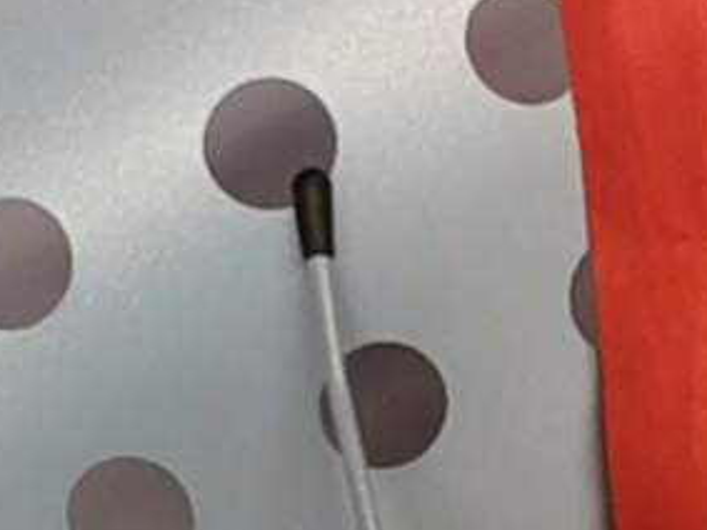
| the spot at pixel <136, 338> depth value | 4.9 inches. |
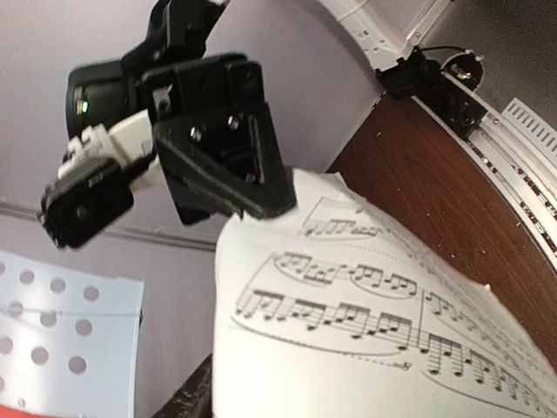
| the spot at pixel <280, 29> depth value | 20.2 inches. |
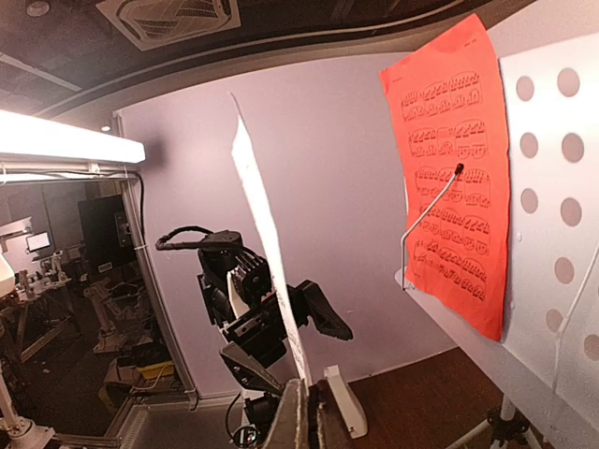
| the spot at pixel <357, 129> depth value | 33.1 inches. |
